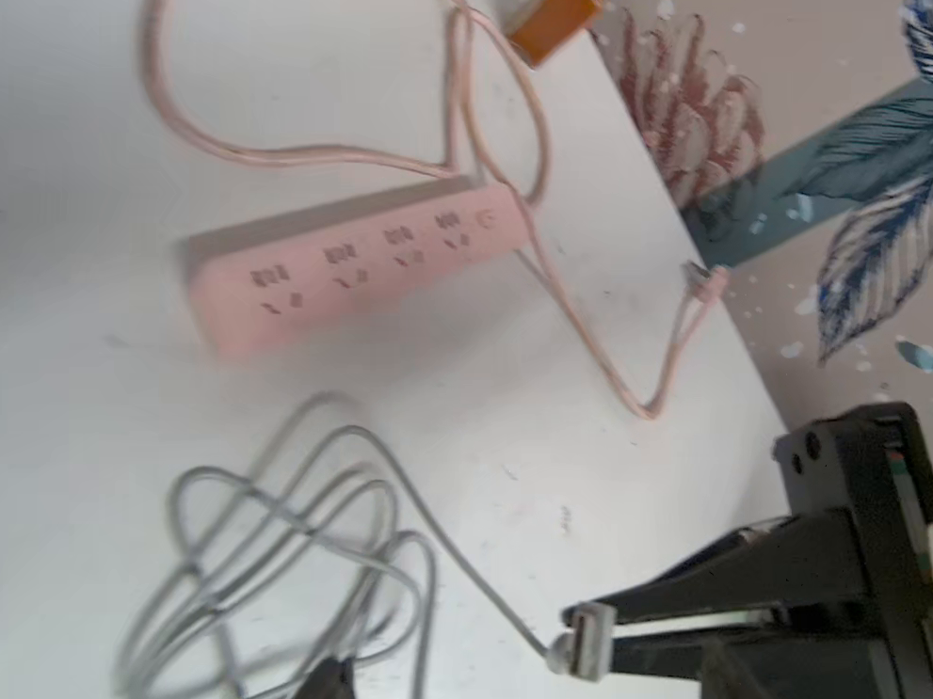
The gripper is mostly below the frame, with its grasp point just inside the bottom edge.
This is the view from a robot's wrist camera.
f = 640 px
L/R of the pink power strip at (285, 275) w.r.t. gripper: left
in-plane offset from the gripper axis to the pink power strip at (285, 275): left by 113 mm / down by 33 mm
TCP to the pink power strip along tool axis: 226 mm
